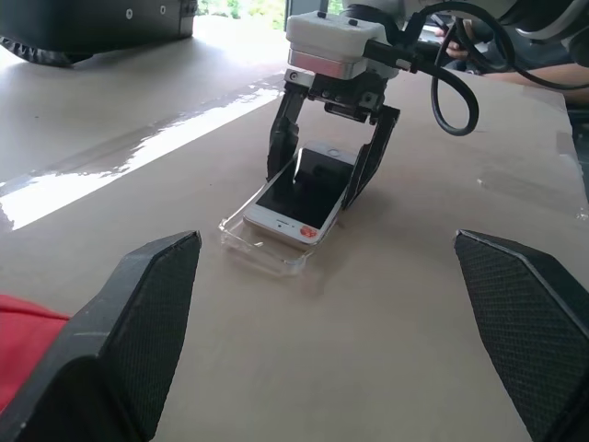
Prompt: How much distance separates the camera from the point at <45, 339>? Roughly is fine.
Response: 138 millimeters

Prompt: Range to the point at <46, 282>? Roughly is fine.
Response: 191 millimeters

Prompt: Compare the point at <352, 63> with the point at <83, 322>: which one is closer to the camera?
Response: the point at <83, 322>

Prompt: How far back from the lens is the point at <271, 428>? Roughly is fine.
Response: 146 millimeters

